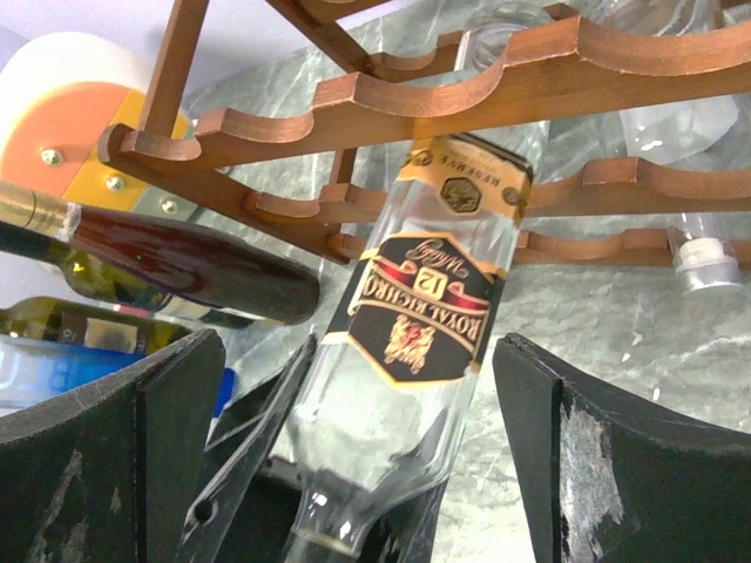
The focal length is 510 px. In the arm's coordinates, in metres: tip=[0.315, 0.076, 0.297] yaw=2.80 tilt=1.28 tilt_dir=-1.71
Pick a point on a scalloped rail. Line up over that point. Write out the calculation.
Scalloped rail: pixel (574, 69)
Going straight down, the gripper lands at: (456, 372)
Offset right in the image: about 0.065 m
Offset up in the image: about 0.092 m
Image right, in the arm's axes = (cos(yaw), sin(yaw)) = (cos(2.80), sin(2.80)) = (-0.942, 0.335)
Image up, in the arm's axes = (-sin(yaw), cos(yaw)) = (-0.335, -0.942)
Move = offset right * image right + offset up * image up = 0.065 * (-0.942, 0.335) + 0.092 * (-0.335, -0.942) = (-0.092, -0.065) m
Target = tip + move = (0.315, 0.076) + (-0.092, -0.065) = (0.223, 0.011) m
Length of the move = sqrt((-0.092)^2 + (-0.065)^2) = 0.113 m
Already lined up (within 0.02 m)? 0.113 >= 0.02, so no
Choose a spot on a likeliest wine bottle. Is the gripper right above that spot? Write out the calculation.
Likeliest wine bottle: pixel (183, 257)
Going straight down, the gripper lands at: (456, 372)
Offset right in the image: about -0.280 m
Offset up in the image: about 0.134 m
Image right, in the arm's axes = (cos(yaw), sin(yaw)) = (cos(2.80), sin(2.80)) = (-0.942, 0.335)
Image up, in the arm's axes = (-sin(yaw), cos(yaw)) = (-0.335, -0.942)
Move = offset right * image right + offset up * image up = -0.280 * (-0.942, 0.335) + 0.134 * (-0.335, -0.942) = (0.219, -0.220) m
Target = tip + move = (0.315, 0.076) + (0.219, -0.220) = (0.534, -0.144) m
Length of the move = sqrt(0.219^2 + (-0.220)^2) = 0.310 m
Lined up (within 0.02 m)? 0.310 >= 0.02, so no
